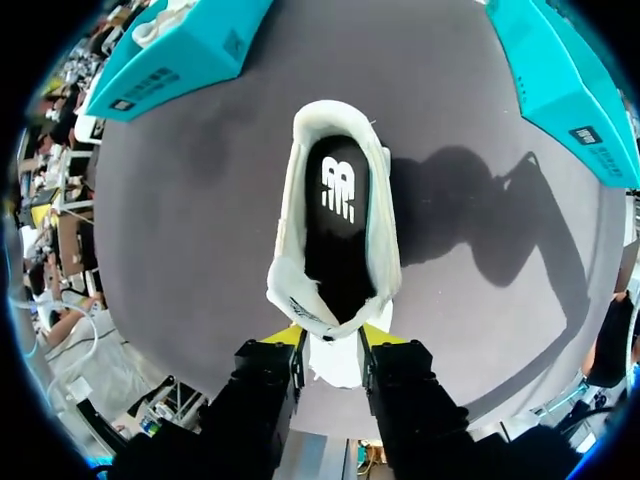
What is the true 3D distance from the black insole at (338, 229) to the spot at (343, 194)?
0.032m
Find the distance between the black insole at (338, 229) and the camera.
0.191m
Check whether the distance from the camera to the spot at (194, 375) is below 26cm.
no
